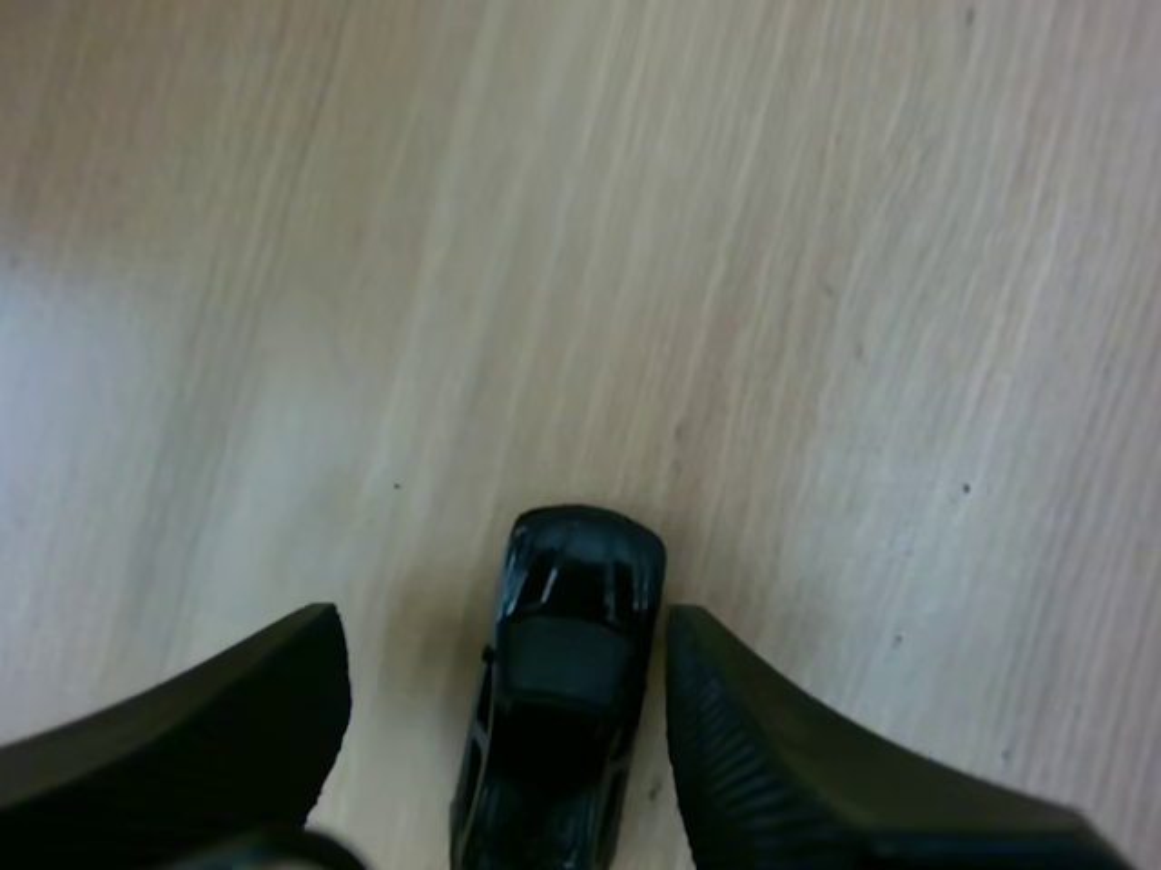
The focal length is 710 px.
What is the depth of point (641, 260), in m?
0.133
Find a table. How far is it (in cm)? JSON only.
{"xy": [815, 272], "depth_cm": 13.1}
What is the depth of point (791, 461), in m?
0.131
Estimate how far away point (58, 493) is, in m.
0.138
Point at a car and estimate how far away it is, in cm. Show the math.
Position in the image: (563, 669)
Edges: (481, 680), (641, 710)
Apparent size = √((641 - 481)² + (710 - 680)²) = 163 px
Real size ≈ 2.8 cm
Depth = focal length × real size / apparent size = 710 × 2.8 / 163 = 12.2 cm
